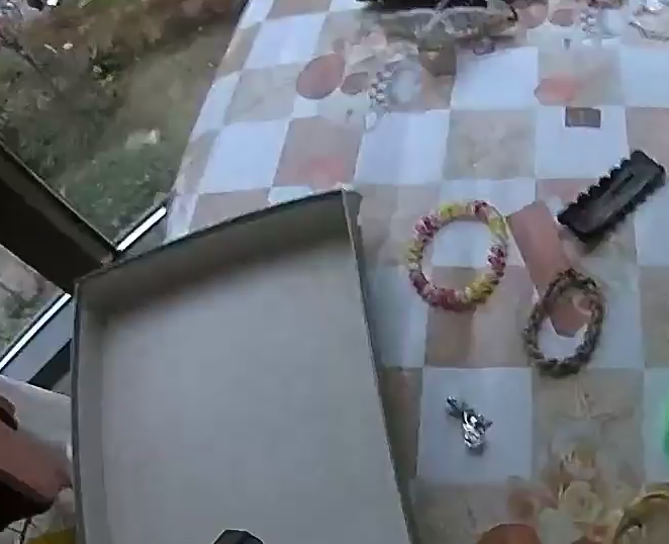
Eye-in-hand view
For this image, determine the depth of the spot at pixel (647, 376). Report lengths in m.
In camera coordinates, the spot at pixel (647, 376) has a depth of 0.313 m.
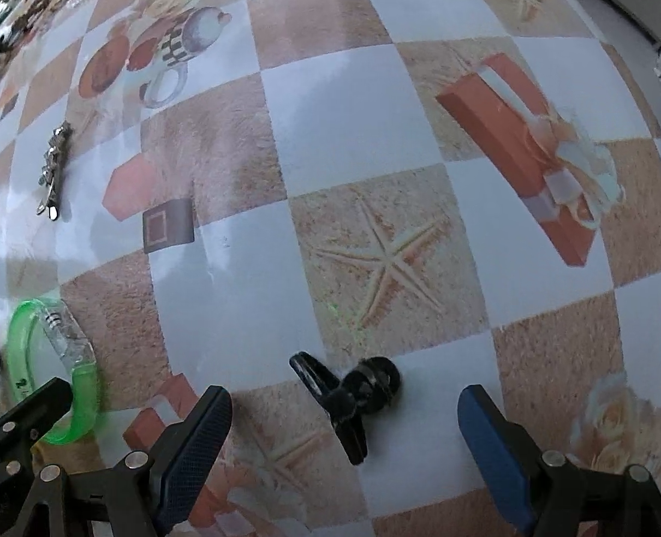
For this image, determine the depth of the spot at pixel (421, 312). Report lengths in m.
In camera coordinates, the spot at pixel (421, 312) has a depth of 0.117 m.
